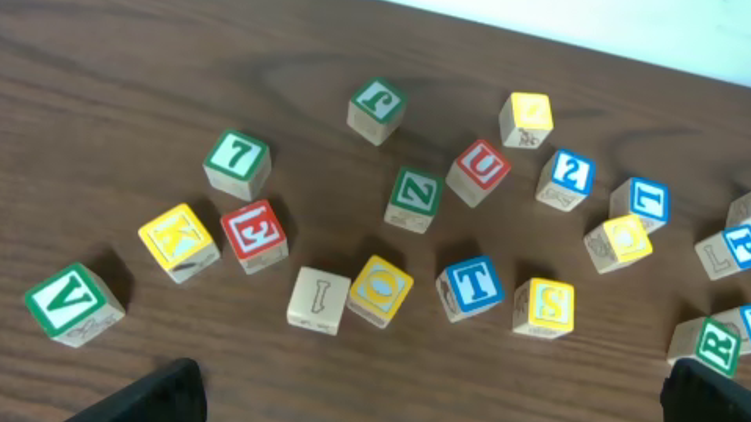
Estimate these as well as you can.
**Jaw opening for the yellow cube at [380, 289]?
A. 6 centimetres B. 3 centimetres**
B. 3 centimetres

